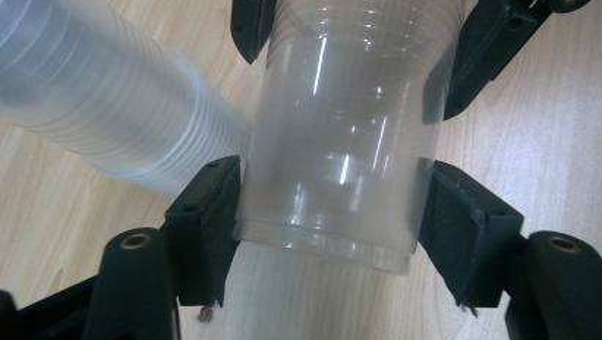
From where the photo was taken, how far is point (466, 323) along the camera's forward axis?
6.84 inches

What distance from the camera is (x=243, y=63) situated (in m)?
0.276

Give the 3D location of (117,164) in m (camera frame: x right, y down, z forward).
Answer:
(-0.076, -0.002, 0.130)

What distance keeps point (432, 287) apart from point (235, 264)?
12.2cm

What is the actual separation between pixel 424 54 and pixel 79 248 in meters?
0.262

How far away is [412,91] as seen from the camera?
83 mm

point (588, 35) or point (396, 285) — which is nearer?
point (396, 285)

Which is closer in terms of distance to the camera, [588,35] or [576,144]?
[576,144]

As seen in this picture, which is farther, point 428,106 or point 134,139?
point 134,139

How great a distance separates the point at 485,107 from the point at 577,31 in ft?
0.306

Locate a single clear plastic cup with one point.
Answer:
(340, 141)

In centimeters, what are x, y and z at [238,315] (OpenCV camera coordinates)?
(-3.9, 9.0, 19.5)

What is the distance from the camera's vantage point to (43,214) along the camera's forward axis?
250 mm

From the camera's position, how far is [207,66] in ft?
0.929

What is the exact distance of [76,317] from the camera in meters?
0.060

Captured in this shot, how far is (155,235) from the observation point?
2.70 inches

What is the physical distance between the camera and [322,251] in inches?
3.08

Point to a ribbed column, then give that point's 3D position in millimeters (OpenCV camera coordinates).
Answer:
[98, 104], at (-72, -23, 112)

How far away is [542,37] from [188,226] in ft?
0.935
